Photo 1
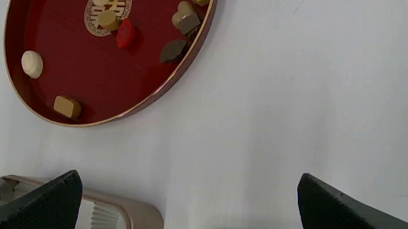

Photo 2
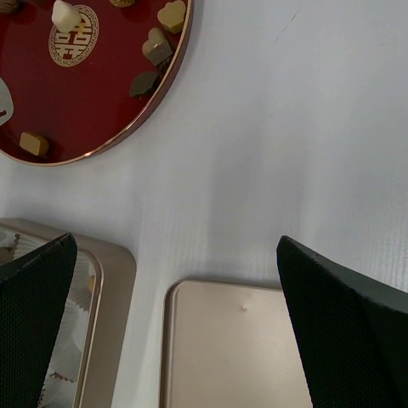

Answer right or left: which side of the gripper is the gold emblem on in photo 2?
left
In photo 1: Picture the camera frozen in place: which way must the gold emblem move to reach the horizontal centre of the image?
right
